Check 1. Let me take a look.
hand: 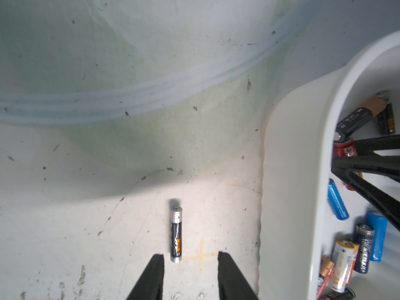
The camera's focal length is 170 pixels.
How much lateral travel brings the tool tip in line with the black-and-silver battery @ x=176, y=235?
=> 0.012 m left
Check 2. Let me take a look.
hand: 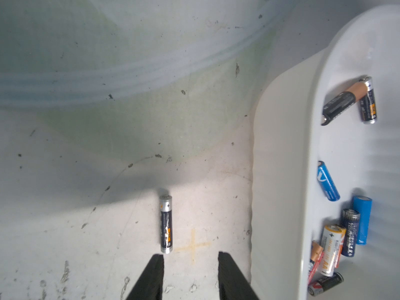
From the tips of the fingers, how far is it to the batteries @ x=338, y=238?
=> 0.167 m
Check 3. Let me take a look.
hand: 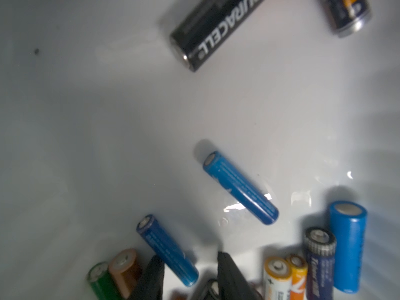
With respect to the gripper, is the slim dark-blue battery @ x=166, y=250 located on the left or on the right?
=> Left
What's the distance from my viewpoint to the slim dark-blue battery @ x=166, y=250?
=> 0.084 m
